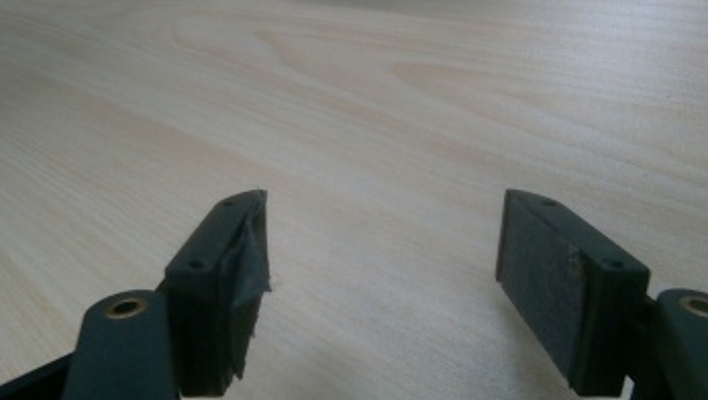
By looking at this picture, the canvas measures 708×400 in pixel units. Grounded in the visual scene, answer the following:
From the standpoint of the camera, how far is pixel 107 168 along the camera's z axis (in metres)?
0.22

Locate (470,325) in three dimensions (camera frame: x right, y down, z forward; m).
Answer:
(0.035, 0.038, 0.135)

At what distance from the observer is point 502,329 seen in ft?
0.43

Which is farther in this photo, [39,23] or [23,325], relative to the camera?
[39,23]

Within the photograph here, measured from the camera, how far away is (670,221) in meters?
0.14

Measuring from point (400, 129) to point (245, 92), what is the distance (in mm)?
91

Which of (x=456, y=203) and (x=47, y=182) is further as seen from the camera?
(x=47, y=182)

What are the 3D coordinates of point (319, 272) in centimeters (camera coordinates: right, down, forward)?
(-1.2, 2.6, 15.8)

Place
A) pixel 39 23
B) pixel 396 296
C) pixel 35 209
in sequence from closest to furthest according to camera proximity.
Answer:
pixel 396 296, pixel 35 209, pixel 39 23

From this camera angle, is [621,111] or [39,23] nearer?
[621,111]

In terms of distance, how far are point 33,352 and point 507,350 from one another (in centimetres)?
16.9

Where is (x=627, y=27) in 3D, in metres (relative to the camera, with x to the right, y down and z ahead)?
(0.115, -0.073, 0.187)

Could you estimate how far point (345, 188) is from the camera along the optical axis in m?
0.18

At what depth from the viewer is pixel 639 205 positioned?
0.14 m

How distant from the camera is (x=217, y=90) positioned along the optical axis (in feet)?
0.78

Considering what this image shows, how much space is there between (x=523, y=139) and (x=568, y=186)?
2.6 cm

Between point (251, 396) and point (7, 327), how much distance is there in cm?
11.4

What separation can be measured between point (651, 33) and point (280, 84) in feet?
0.54

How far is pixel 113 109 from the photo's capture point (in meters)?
0.25

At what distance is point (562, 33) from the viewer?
0.634 feet

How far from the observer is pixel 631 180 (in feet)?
0.49

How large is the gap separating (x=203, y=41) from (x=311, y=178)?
0.474 feet

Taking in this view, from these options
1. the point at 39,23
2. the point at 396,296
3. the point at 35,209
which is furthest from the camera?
the point at 39,23
